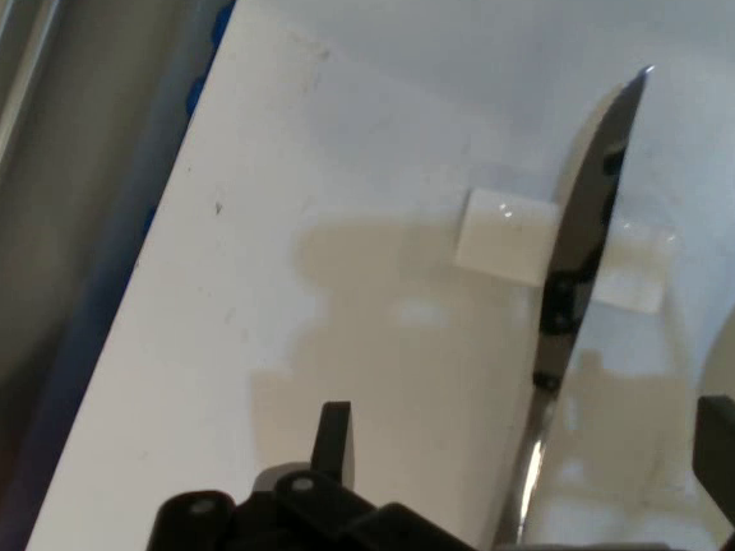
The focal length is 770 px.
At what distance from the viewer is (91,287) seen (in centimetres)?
69.9

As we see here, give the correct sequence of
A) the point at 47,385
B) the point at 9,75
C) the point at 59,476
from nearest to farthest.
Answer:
the point at 59,476 < the point at 9,75 < the point at 47,385

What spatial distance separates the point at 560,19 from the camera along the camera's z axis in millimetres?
290

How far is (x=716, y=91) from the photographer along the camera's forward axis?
10.83 inches

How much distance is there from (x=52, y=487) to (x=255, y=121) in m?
0.192

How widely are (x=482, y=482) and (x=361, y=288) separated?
0.090 metres

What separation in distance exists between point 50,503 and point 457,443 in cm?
19.2

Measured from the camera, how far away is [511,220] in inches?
11.39

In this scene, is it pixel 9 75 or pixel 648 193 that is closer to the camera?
pixel 648 193

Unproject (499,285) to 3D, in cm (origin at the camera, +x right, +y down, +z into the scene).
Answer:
(5.1, 0.4, 29.7)

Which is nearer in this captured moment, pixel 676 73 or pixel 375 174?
pixel 676 73

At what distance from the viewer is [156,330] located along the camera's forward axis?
0.341 m

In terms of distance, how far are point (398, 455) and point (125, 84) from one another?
412mm

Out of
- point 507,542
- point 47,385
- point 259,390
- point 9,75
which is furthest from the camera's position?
point 47,385

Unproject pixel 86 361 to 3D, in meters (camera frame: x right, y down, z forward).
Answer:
(-0.272, 0.084, 0.755)

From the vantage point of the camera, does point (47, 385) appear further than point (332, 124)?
Yes

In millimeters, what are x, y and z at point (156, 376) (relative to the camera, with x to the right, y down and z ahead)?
(-93, 45, 341)

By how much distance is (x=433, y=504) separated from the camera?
0.308m

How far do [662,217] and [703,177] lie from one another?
19 millimetres

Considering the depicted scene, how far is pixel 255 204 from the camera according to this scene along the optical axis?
0.326m

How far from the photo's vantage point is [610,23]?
0.936 feet

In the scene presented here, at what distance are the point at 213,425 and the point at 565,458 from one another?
148 millimetres

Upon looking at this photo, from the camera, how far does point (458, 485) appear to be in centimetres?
30.4
